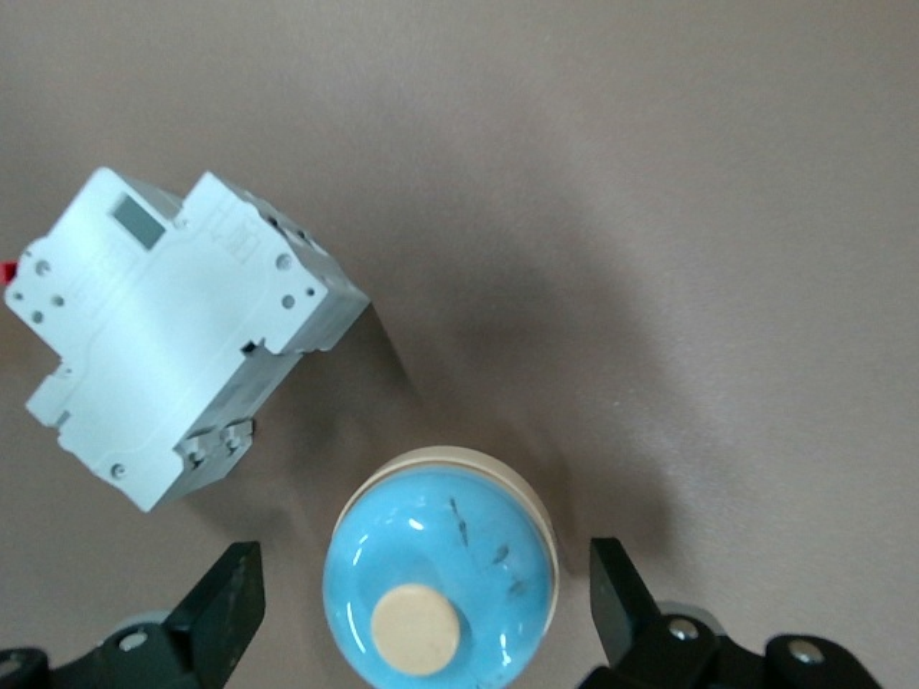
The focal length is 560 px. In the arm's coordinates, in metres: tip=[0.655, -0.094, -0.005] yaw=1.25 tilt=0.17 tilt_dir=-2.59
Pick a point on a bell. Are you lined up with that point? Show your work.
Bell: pixel (438, 574)
Spot straight below the gripper: (426, 548)
Gap right in the image ≈ 0.011 m
Gap up in the image ≈ 0.009 m (as if seen from straight overhead; perspective puts the point's pixel below the landing spot)
Image right, in the arm's axes = (cos(yaw), sin(yaw)) = (cos(1.25), sin(1.25)) = (0.315, 0.949)
Image up, in the arm's axes = (-sin(yaw), cos(yaw)) = (-0.949, 0.315)
Move = gap right · image right + gap up · image up = 0.011 · (0.315, 0.949) + 0.009 · (-0.949, 0.315) = (-0.005, 0.013) m
Goal = tip + move = (0.655, -0.094) + (-0.005, 0.013) = (0.650, -0.081) m
Length of the move = √((-0.005)² + 0.013²) = 0.014 m
Lined up (within 0.02 m)? 0.014 < 0.02, so yes
